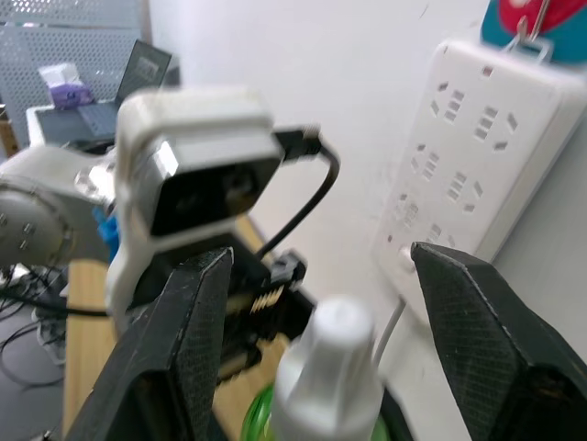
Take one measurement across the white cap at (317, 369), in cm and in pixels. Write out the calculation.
Actual size ≈ 2.6 cm
Edges: (278, 369), (375, 369)
Apparent size = 375 - 278 = 97 px
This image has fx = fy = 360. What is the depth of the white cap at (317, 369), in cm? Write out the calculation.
Distance from the camera = focal length × actual size / apparent size = 360 × 2.6 / 97 = 9.6 cm
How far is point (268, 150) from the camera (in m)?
0.122
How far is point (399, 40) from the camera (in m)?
0.290
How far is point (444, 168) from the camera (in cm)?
23.2
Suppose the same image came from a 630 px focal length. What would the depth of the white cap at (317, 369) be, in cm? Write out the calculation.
Distance from the camera = focal length × actual size / apparent size = 630 × 2.6 / 97 = 16.9 cm
